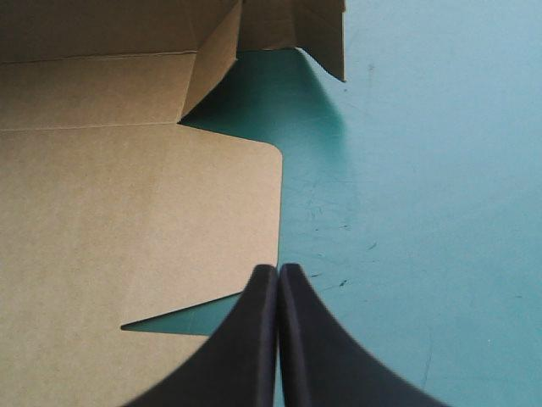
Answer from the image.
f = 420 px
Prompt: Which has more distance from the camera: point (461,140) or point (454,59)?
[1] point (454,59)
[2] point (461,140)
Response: 1

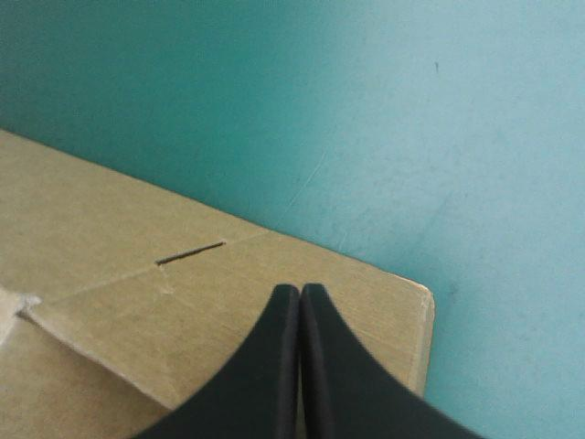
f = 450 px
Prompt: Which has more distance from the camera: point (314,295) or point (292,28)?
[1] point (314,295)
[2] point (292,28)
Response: 2

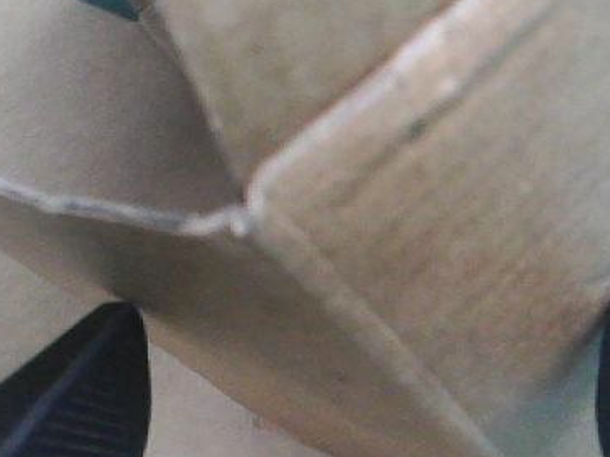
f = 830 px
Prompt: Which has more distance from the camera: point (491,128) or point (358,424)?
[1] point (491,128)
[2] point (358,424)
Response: 2

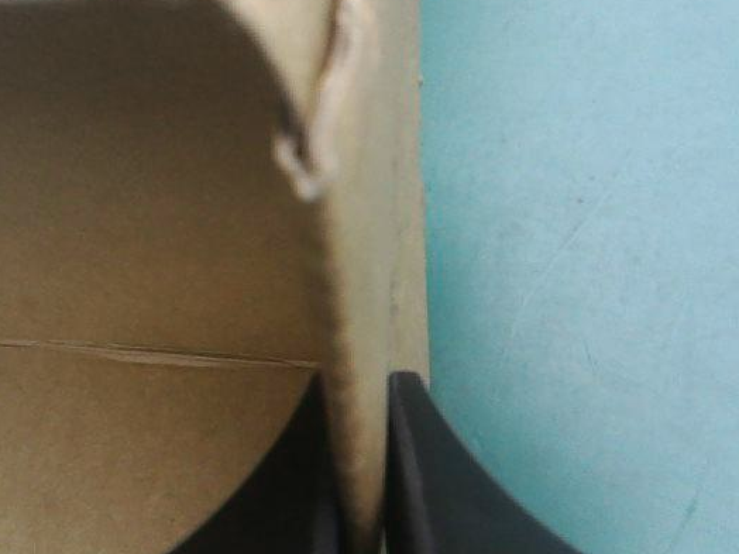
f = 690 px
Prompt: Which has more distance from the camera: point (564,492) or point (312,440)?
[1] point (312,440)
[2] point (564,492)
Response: 2

